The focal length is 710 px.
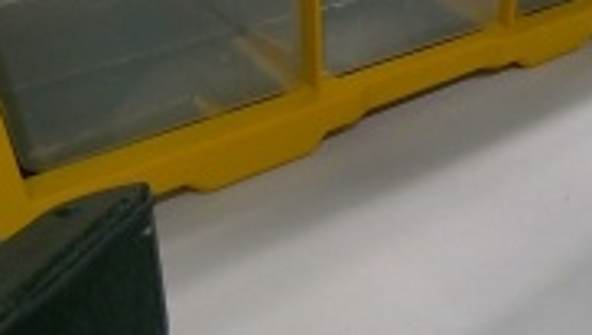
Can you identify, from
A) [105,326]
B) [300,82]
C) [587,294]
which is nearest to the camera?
[105,326]

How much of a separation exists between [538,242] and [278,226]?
0.327 feet

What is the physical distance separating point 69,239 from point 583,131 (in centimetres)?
28.9

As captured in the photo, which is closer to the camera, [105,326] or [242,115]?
[105,326]

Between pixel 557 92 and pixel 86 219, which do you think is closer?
pixel 86 219

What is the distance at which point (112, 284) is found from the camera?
0.09 meters

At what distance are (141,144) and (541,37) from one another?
21.6 centimetres

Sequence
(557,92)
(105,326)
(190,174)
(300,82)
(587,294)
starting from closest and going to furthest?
(105,326) → (587,294) → (190,174) → (300,82) → (557,92)

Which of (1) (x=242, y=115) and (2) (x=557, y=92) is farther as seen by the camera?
(2) (x=557, y=92)

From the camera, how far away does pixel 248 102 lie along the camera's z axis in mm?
300

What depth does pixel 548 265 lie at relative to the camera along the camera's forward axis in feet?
0.81

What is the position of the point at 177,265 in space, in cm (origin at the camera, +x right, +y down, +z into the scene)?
(-4.0, 3.4, 26.1)

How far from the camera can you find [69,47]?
25.0cm

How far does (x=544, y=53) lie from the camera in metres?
0.37

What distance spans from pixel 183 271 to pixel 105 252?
0.18 metres

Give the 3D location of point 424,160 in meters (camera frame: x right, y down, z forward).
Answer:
(0.057, -0.003, 0.306)

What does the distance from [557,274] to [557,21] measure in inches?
7.04

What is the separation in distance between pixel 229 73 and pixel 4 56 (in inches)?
3.16

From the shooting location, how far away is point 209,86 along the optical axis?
28.7cm

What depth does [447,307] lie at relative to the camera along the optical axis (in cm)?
23.5

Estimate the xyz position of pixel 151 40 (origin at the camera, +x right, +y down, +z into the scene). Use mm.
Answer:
(-50, -45, 264)

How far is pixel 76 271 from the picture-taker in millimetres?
78

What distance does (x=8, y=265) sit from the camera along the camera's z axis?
7.7 cm
